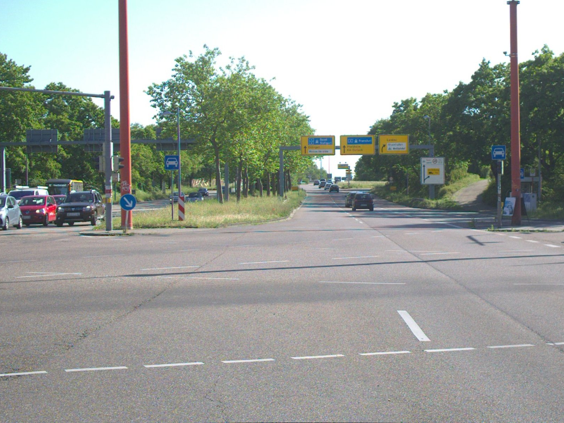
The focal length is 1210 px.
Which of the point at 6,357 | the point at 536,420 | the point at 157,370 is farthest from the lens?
the point at 6,357

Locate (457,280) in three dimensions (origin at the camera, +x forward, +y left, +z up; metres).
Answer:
(20.58, -2.99, -1.17)

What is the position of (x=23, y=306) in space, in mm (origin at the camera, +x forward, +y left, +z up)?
(16215, 3454, -1259)

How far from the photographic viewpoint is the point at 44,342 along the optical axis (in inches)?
492

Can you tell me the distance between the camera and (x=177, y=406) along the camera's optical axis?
8.81 m

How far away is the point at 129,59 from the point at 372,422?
135 feet

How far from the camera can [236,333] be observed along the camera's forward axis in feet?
43.2

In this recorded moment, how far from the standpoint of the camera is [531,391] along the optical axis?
966cm

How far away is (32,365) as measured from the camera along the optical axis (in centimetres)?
1097

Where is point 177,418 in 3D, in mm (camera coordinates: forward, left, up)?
(8447, 726, -1437)

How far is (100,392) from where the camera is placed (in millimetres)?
9466

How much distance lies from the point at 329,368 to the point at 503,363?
1.61 meters

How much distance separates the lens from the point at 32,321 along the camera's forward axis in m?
14.4

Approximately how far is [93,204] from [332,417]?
47.1 metres

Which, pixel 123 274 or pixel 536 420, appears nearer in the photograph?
pixel 536 420

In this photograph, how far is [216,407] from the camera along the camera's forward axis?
886 centimetres

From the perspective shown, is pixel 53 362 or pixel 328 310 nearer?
pixel 53 362

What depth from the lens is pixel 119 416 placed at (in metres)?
8.46

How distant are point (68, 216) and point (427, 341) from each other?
4370 cm

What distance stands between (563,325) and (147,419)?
23.1ft

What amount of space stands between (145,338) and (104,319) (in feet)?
6.70

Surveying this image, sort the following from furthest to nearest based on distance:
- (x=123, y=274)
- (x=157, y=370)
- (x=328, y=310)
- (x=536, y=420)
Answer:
(x=123, y=274), (x=328, y=310), (x=157, y=370), (x=536, y=420)

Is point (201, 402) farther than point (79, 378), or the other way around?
point (79, 378)
